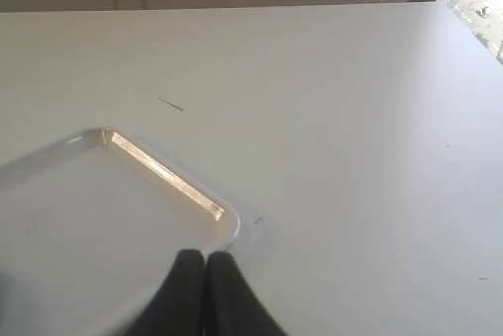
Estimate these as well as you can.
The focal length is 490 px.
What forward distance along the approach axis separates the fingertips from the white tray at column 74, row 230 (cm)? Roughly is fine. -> 21 centimeters
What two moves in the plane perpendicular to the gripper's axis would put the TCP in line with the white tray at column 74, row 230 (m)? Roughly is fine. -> left by 0.09 meters; down by 0.10 meters
